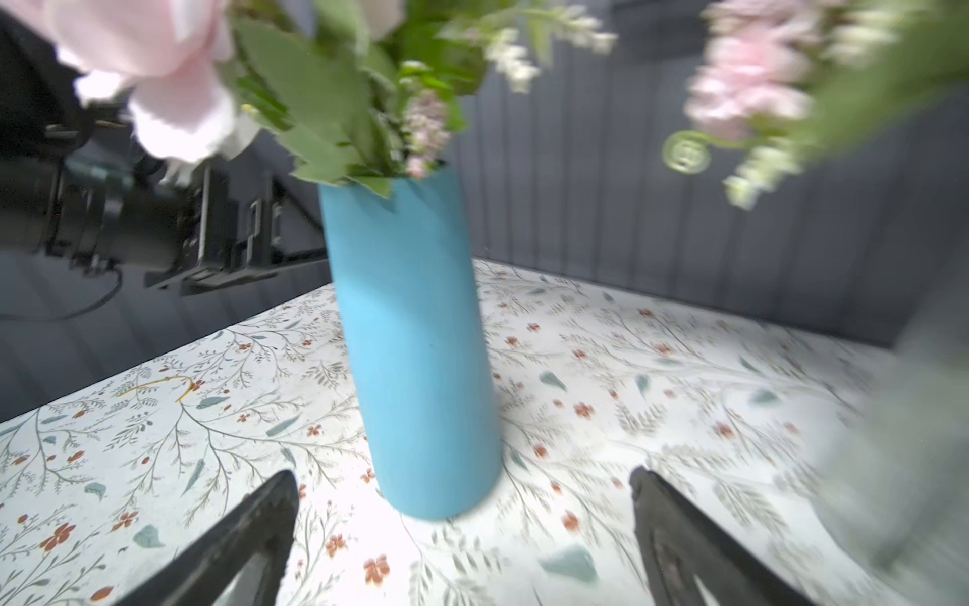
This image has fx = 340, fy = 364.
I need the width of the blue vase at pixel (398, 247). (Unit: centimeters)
7.9 centimeters

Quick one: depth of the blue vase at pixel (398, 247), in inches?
6.4 inches

